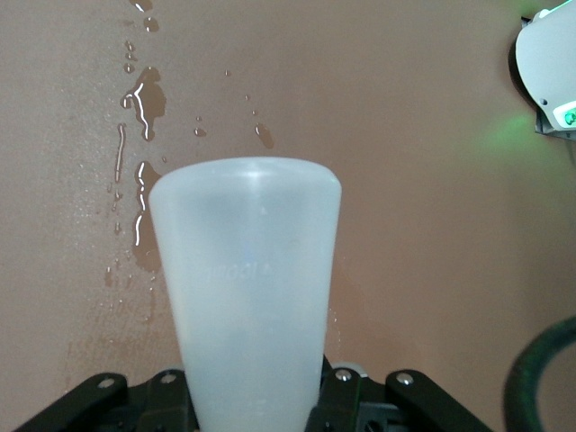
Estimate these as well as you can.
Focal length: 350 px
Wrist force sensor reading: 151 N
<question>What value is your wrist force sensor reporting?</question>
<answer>My wrist force sensor is reporting 151 N.</answer>
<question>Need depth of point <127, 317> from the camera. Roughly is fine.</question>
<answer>25 cm.</answer>
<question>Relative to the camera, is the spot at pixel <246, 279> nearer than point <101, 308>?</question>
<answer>Yes.</answer>
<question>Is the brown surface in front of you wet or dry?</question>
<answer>Wet in places</answer>
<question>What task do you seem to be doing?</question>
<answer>I seem to be picking up or moving a pale plastic container, though the exact goal isn't clear.</answer>
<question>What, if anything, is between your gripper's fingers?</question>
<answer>A translucent white, tapered plastic container is between my gripper's fingers.</answer>
